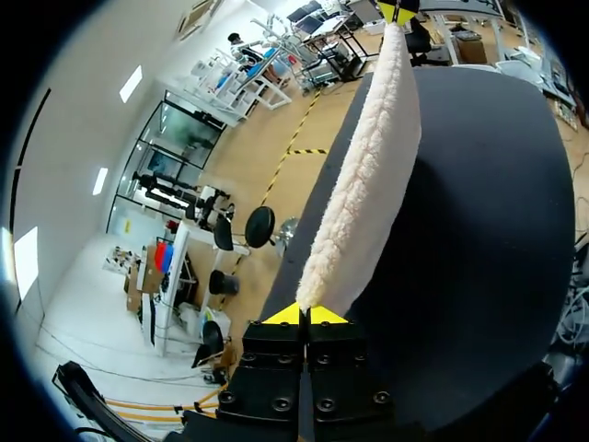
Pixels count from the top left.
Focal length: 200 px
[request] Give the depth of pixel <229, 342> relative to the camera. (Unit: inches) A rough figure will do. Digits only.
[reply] 63
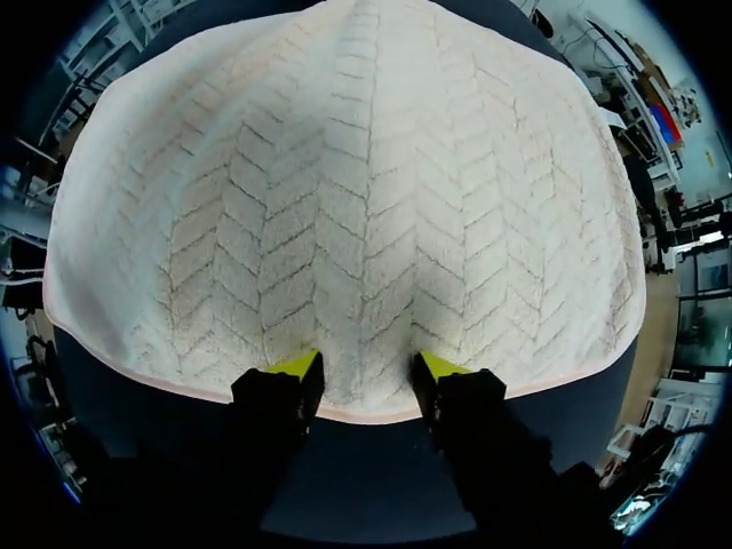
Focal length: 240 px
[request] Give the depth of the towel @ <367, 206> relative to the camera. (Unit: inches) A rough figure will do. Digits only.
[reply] 4
